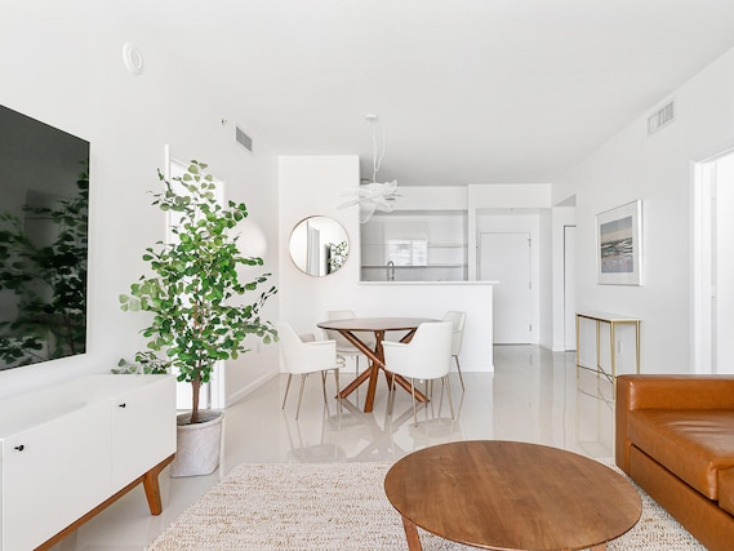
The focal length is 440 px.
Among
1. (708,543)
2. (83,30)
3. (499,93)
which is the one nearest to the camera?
(708,543)

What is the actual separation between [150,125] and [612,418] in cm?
403

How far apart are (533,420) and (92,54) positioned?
3.77 m

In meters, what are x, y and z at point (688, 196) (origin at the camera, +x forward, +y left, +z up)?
(3.49, -2.62, 0.64)

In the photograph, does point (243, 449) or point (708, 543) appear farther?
point (243, 449)

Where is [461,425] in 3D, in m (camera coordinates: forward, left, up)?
(3.35, -0.73, -1.15)

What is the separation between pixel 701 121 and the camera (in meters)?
3.30

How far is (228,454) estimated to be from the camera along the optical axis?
286 cm

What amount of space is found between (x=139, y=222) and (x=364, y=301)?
318cm

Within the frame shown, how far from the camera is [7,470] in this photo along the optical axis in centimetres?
130

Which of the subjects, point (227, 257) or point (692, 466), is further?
point (227, 257)

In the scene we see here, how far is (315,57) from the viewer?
10.1 feet

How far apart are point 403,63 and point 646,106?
2426 millimetres

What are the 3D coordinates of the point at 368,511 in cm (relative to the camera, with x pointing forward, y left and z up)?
(209, -1, -113)

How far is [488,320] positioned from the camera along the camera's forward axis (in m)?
5.40

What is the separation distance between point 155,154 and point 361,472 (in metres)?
2.40

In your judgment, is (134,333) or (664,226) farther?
(664,226)

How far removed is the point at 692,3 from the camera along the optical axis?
2451 mm

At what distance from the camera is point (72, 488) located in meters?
1.54

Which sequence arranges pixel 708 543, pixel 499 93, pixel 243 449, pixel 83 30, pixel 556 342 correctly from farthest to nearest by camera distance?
1. pixel 556 342
2. pixel 499 93
3. pixel 243 449
4. pixel 83 30
5. pixel 708 543

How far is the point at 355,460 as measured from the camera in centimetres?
272

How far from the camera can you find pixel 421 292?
550 centimetres

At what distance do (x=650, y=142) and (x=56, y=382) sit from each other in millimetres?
4876
